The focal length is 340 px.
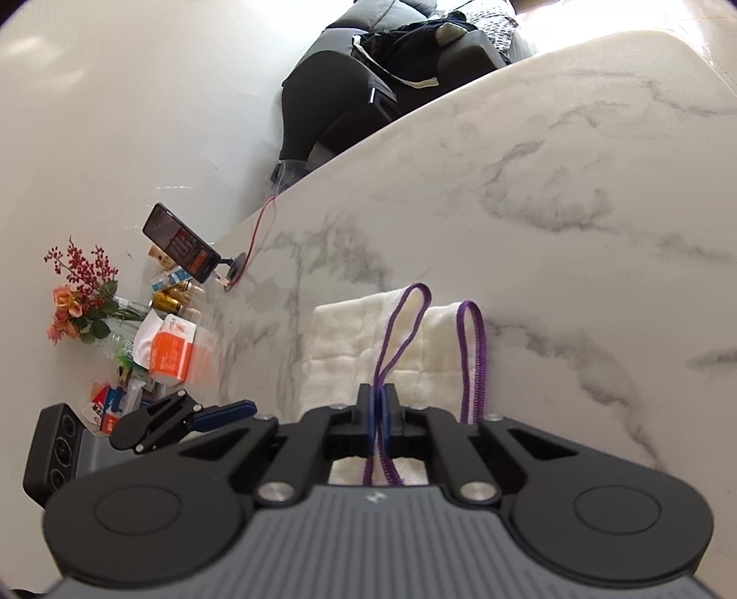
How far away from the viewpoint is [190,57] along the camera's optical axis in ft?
3.022

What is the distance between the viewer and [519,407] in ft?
0.576

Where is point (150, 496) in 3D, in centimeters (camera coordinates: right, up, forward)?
(-4.2, -3.4, 4.5)

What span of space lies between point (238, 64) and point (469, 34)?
923 millimetres

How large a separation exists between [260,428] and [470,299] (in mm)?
178

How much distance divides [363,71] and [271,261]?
776 mm

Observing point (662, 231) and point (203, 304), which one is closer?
point (662, 231)

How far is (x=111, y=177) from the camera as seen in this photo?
0.755 meters

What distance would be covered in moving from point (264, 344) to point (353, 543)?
401mm

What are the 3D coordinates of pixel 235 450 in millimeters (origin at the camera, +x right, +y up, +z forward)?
(-34, -34, 71)

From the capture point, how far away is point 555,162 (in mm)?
220

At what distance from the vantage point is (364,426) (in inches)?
3.74

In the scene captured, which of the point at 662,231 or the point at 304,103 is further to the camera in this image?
the point at 304,103

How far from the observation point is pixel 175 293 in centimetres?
83.4

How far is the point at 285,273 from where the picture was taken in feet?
1.495

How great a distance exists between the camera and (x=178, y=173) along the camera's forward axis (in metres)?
0.927

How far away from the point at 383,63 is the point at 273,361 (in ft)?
3.692

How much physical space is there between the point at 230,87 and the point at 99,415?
1.232m

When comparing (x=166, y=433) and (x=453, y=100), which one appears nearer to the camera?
(x=166, y=433)

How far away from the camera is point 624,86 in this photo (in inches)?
7.38

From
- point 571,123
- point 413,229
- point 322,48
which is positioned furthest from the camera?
point 322,48

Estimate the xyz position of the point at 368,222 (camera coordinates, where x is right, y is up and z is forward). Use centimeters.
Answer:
(-1.2, 9.1, 36.1)

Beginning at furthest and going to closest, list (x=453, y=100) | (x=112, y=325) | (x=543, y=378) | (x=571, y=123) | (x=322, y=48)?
(x=322, y=48)
(x=112, y=325)
(x=453, y=100)
(x=571, y=123)
(x=543, y=378)
